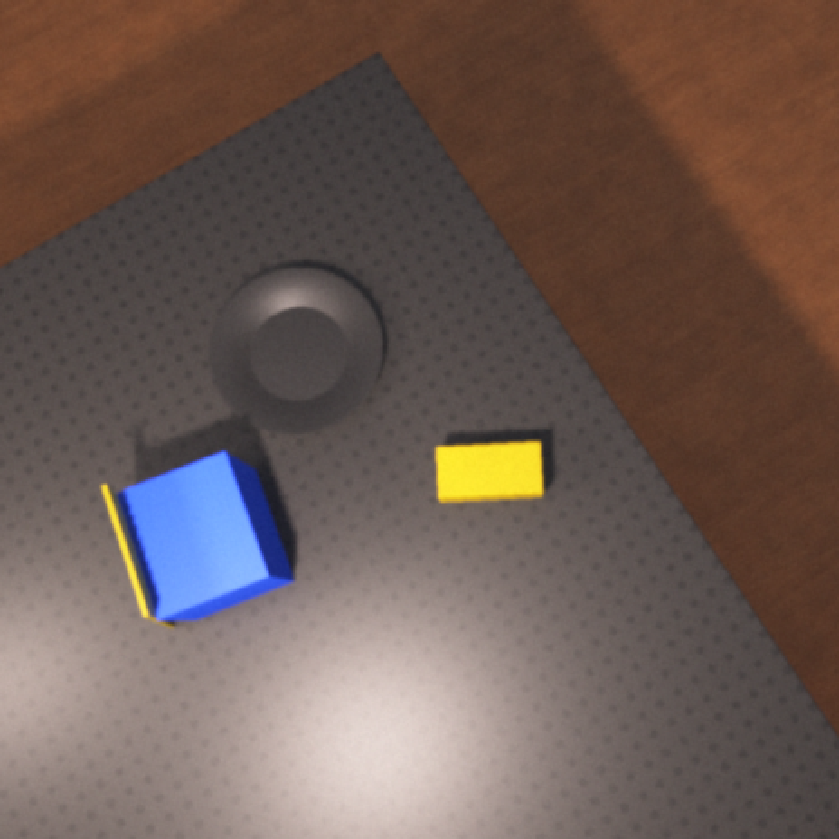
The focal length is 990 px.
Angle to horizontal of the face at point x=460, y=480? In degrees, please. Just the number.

0

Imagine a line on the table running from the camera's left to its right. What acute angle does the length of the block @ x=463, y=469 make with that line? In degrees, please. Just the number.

2

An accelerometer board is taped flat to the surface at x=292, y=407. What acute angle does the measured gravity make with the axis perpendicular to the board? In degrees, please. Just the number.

21

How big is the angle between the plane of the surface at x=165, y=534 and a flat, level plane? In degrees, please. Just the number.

0

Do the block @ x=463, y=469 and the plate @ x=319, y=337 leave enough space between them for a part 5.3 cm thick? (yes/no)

Yes.

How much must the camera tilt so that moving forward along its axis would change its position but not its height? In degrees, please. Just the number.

77

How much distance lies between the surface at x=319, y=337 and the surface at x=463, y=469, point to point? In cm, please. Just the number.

21.9

